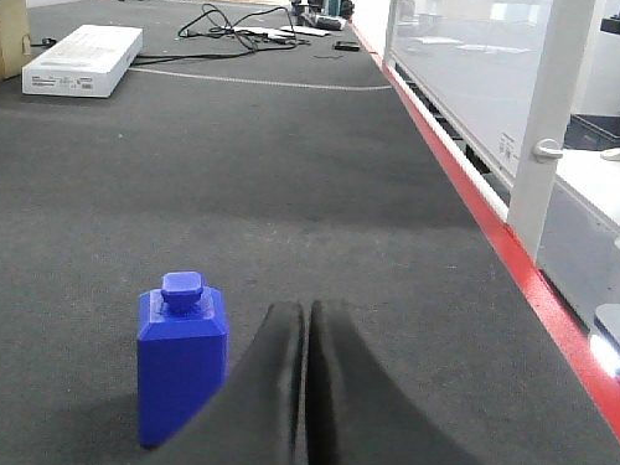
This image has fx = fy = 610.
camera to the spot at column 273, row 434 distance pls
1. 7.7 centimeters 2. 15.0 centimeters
1
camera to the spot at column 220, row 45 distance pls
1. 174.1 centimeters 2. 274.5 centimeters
1
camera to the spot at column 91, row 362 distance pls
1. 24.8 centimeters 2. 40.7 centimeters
2
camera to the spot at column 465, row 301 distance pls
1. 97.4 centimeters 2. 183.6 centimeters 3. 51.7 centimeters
3
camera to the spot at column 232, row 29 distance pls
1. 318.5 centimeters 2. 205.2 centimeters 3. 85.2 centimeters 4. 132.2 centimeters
2
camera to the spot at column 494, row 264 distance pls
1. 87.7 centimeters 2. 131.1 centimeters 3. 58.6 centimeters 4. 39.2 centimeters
3
